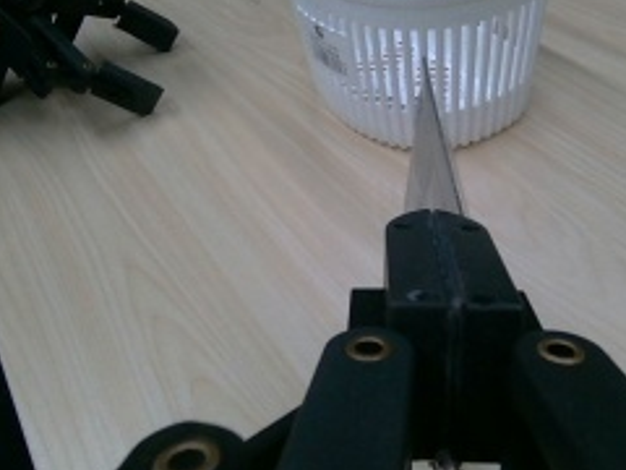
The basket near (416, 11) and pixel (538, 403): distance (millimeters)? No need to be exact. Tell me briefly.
I get 227 millimetres.

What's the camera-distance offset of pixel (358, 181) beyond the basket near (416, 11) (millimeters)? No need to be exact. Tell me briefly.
by 68 millimetres

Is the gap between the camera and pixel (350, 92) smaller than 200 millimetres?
no

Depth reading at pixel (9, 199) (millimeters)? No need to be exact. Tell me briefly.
Maybe 366 millimetres.

